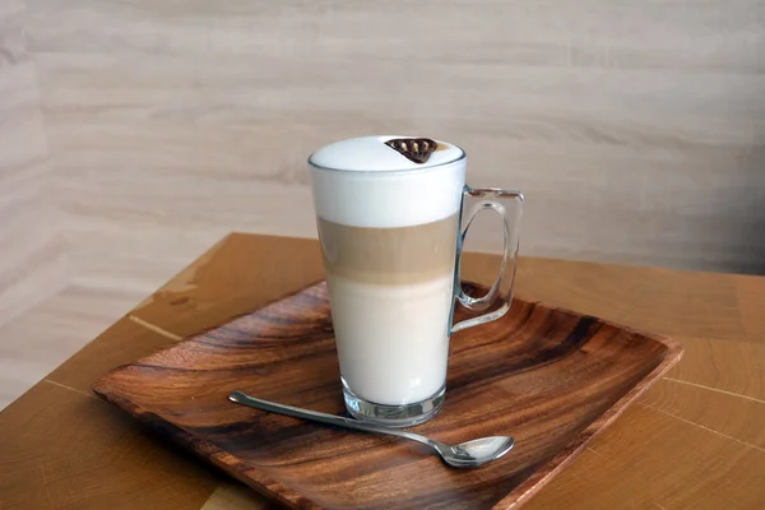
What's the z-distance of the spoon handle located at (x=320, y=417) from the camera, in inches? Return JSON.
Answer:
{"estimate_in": 26}
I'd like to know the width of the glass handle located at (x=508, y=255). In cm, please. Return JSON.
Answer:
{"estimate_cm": 3}
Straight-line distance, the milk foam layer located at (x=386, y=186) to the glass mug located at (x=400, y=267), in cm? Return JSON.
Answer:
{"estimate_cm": 5}
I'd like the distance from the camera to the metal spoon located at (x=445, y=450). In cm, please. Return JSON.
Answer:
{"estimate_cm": 63}
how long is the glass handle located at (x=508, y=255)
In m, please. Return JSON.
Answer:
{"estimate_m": 0.08}
